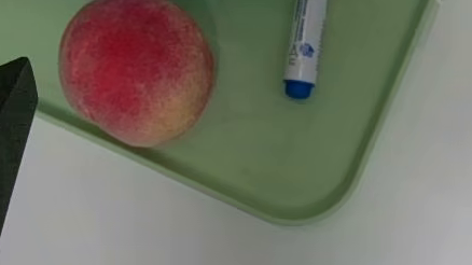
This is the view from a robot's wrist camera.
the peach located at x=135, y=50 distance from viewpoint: 30.8 cm
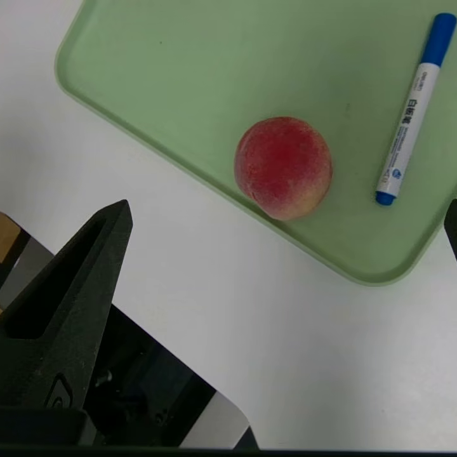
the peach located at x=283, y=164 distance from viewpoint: 27.2 cm
